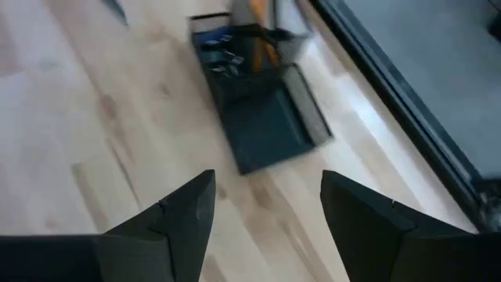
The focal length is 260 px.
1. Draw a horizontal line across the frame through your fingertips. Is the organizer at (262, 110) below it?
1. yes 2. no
2
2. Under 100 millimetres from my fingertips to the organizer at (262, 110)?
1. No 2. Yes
1
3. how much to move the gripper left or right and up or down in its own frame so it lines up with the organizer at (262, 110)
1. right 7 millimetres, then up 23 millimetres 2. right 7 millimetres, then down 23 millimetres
2
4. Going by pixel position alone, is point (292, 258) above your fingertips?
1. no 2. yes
1
